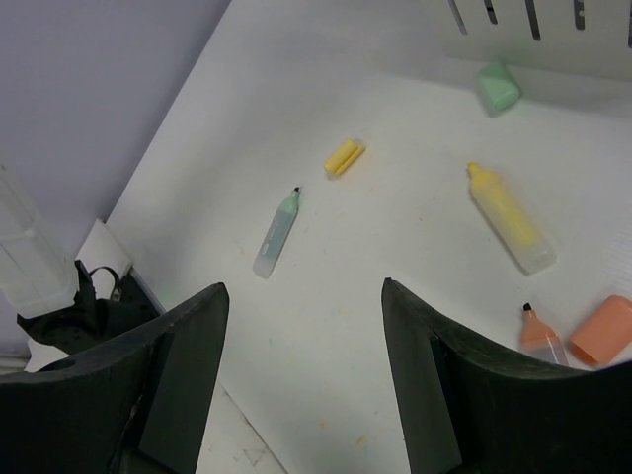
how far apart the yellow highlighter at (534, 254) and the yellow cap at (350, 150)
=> 0.197 metres.
